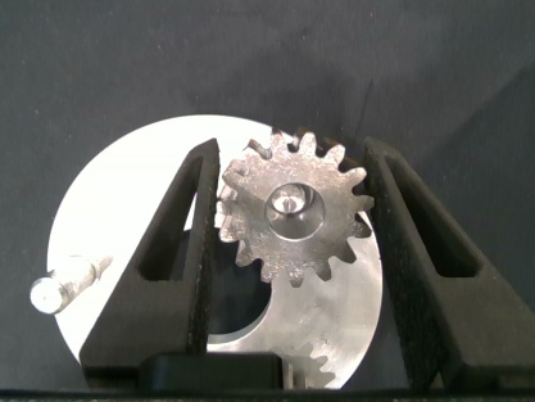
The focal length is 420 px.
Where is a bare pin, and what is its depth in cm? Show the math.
Position in the image: (72, 285)
Edges: (35, 307), (97, 255)
Apparent span = sqrt((97 - 35)**2 + (307 - 255)**2) = 81 px
Physical span ~ 3.0 cm
Depth = focal length * physical span / apparent span = 420 * 3.0 / 81 = 15.6 cm
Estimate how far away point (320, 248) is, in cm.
11.1
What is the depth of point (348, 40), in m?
0.16
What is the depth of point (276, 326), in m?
0.17
